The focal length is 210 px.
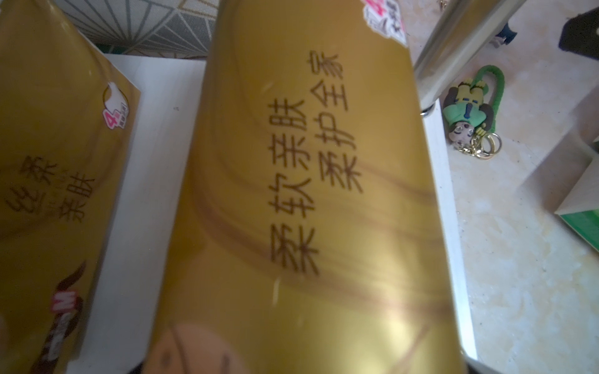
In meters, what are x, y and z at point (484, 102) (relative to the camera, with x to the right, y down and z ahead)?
(0.209, -0.088, 0.241)

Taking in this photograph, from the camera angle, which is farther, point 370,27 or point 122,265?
point 122,265

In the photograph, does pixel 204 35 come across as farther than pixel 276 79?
Yes

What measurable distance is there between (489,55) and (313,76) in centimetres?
33.1

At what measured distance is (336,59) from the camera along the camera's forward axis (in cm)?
6.3

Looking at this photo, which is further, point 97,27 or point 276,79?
point 97,27

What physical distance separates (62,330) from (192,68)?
16.4 centimetres

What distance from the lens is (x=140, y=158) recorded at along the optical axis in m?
0.140

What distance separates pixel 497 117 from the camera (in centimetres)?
23.5

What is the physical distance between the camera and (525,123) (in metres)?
0.233

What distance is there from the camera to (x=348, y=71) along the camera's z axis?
6.3 centimetres

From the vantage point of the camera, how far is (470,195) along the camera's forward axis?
0.674 ft

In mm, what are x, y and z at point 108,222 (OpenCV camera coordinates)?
(-113, 20, 122)

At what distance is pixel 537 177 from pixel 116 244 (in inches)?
14.22

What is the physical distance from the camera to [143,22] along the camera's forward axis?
0.156 meters

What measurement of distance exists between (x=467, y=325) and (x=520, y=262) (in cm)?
12.7

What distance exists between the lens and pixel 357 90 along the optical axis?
6.2 cm

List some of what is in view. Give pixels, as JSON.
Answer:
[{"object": "gold tissue pack", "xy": [308, 194]}]
